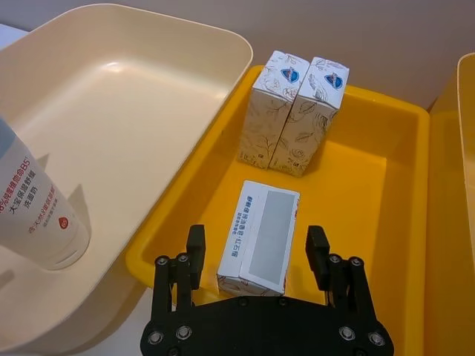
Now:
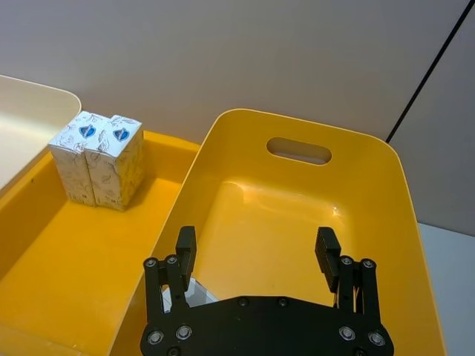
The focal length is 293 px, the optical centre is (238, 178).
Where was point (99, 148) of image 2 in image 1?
[317, 96]
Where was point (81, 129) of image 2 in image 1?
[283, 72]
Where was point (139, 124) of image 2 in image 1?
[347, 70]
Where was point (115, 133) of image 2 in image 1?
[327, 78]
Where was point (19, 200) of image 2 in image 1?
[212, 155]
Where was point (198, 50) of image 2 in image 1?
out of view
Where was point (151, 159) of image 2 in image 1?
hidden
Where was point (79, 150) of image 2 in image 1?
[289, 98]
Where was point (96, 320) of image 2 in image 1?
hidden
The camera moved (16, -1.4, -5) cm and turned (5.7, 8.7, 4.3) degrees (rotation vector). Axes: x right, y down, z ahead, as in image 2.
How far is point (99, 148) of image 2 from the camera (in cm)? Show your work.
Match in image 1: (317, 96)
Lens distortion: small
With the camera's turn undone = (317, 96) rotated by (-5.7, -8.7, -4.3) degrees = (265, 125)
Disparity in x = 265 - 99 = 166 px
Pixels from centre = 265 - 238 = 27 px
Depth = (focal length * move right - pixels from centre * move ahead) / disparity = (293 * 16 - 27 * (-5)) / 166 = (4688 - (-135)) / 166 = 4823 / 166 = 29.1 cm
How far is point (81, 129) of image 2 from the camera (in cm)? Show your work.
Match in image 1: (283, 72)
Lens distortion: small
With the camera's turn undone = (283, 72) rotated by (-5.7, -8.7, -4.3) degrees = (231, 103)
Disparity in x = 231 - 81 = 150 px
Pixels from centre = 231 - 238 = -7 px
Depth = (focal length * move right - pixels from centre * move ahead) / disparity = (293 * 16 - (-7) * (-5)) / 150 = (4688 - 35) / 150 = 4653 / 150 = 31.0 cm
